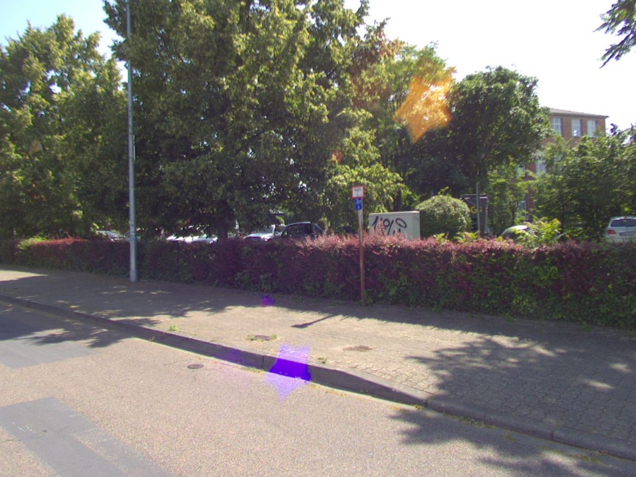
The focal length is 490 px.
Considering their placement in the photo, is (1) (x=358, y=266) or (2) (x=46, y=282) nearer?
(1) (x=358, y=266)

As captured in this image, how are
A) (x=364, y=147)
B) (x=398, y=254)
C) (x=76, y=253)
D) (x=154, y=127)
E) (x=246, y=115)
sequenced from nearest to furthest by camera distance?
1. (x=398, y=254)
2. (x=246, y=115)
3. (x=154, y=127)
4. (x=76, y=253)
5. (x=364, y=147)

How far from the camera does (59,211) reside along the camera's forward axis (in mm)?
19970

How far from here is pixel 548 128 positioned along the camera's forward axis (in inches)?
897

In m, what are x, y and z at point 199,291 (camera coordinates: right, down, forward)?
(-2.71, 1.17, 11.15)

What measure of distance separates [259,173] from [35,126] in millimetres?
15686

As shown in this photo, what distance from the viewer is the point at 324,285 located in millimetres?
9206

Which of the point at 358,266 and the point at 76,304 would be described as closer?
the point at 358,266

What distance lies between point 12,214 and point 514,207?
1198 inches

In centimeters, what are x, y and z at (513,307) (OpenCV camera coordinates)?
(277, 94, 714)

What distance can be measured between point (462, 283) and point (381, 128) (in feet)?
70.1

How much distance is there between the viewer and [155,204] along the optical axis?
1380 cm

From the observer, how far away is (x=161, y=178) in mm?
13475

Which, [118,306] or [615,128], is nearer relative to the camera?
[118,306]

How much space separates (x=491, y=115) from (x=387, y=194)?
9.65 meters

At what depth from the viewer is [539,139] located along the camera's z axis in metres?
20.6

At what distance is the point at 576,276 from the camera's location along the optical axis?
6624 mm

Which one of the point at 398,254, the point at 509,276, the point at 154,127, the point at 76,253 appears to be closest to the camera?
the point at 509,276

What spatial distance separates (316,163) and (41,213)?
15.9 meters

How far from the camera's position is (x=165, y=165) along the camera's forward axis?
40.7 ft

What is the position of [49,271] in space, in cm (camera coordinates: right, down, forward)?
(-924, 110, 1660)

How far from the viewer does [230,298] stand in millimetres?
9833

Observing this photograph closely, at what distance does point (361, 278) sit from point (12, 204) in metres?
17.3
